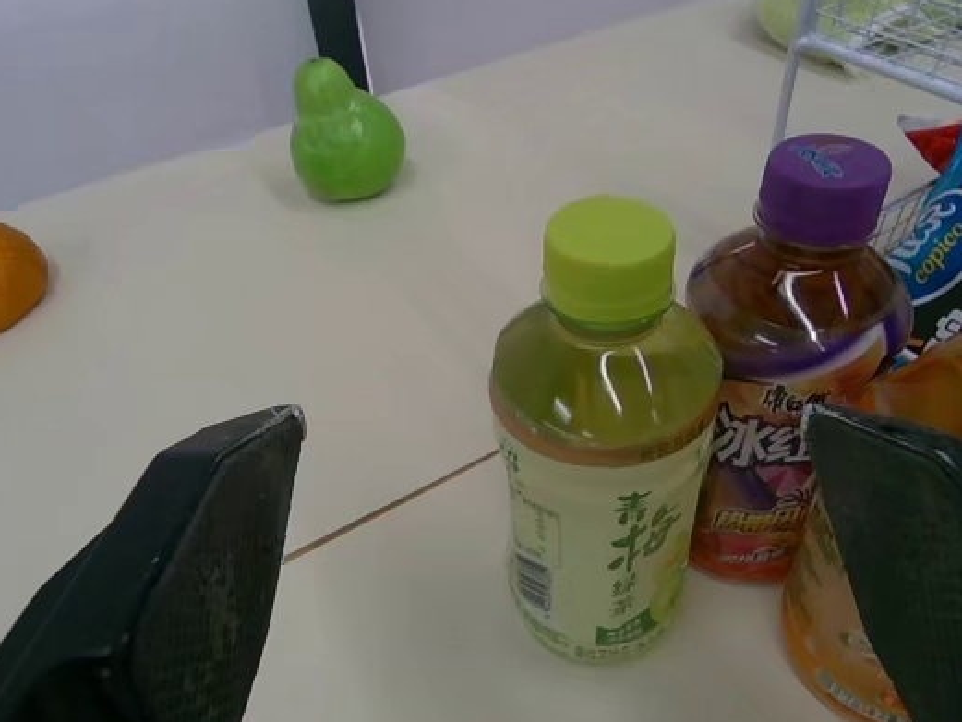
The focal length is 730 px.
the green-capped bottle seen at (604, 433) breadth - 6 centimetres
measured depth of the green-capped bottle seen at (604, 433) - 17 centimetres
